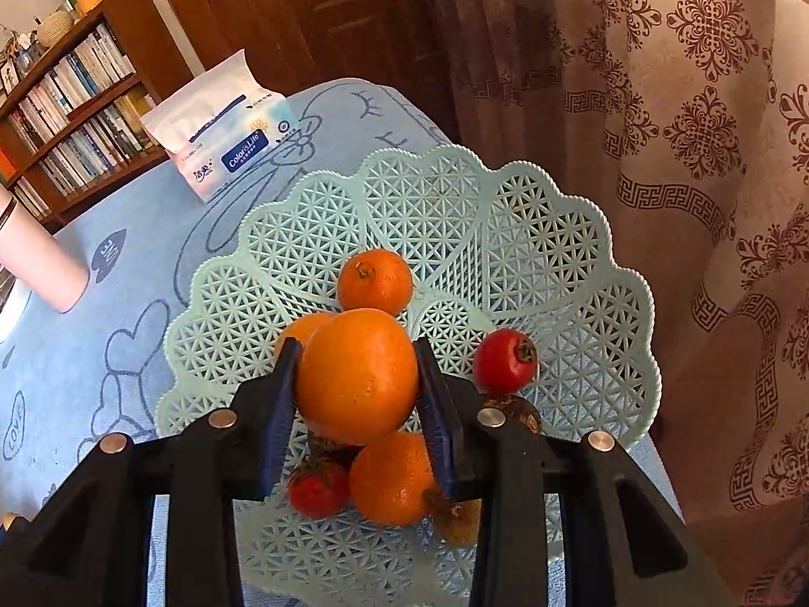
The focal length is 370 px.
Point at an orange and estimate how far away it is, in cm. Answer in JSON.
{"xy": [358, 365], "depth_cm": 9.4}
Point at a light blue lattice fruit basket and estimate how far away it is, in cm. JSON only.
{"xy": [496, 248], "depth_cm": 18.4}
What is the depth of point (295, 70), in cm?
111.5
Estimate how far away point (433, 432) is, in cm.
8.1
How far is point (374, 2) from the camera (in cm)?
94.6
